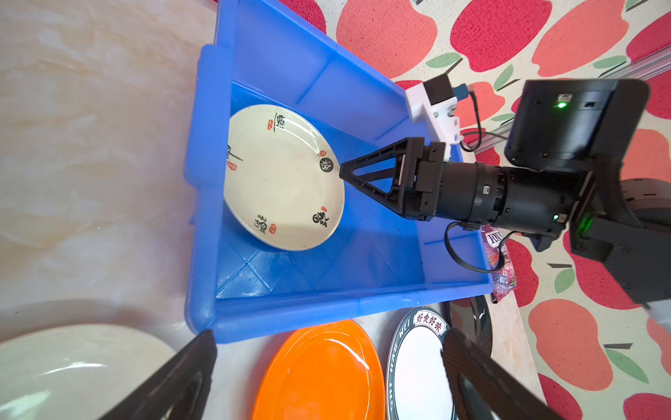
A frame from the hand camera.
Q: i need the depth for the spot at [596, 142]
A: Around 6.6 inches.
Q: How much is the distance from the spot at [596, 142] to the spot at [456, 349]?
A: Around 7.5 inches.
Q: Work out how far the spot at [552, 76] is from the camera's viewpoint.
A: Around 21.2 inches.
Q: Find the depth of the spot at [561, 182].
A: Around 7.7 inches.
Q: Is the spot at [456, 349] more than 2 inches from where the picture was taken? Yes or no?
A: Yes.
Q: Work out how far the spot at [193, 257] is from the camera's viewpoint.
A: Around 4.6 inches.
